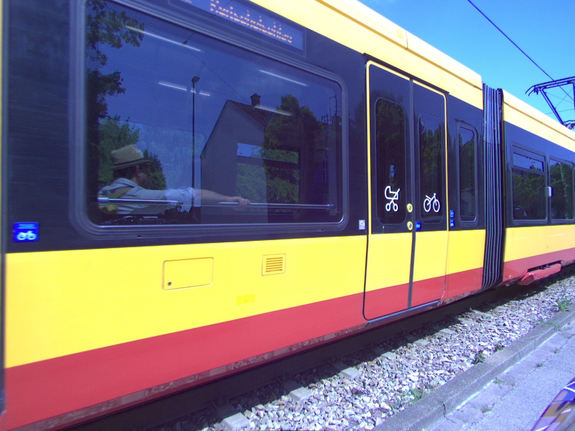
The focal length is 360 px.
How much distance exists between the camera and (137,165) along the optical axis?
2.07 m

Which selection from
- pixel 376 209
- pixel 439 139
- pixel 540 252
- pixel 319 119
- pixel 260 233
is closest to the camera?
pixel 260 233

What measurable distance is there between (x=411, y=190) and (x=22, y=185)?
3263 millimetres

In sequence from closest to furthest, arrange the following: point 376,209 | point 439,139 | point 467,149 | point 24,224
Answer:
point 24,224, point 376,209, point 439,139, point 467,149

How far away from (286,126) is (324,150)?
35.6 inches

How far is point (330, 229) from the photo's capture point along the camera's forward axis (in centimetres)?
293

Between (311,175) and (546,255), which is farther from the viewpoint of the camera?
(546,255)

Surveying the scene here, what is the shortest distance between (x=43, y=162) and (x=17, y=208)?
34 cm

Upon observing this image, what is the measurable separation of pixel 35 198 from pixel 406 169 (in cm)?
306

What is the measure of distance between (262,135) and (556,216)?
20.1ft

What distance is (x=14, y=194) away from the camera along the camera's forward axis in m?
1.67

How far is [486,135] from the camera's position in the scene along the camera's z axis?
510cm

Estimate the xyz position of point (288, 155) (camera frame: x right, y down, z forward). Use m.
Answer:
(0.02, -0.61, 3.75)

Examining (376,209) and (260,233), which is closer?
(260,233)

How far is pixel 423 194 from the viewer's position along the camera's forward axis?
429 centimetres

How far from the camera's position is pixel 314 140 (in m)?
2.95

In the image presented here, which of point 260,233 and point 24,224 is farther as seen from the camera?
point 260,233

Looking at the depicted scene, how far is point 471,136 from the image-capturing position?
15.5 feet

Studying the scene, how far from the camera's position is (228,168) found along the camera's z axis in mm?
2420

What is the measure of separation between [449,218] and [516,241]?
228 centimetres

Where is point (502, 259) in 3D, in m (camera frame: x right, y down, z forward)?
(3.27, 0.64, 5.39)

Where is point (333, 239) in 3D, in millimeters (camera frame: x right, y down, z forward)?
(382, 188, 2941)

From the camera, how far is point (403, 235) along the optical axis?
3.59m
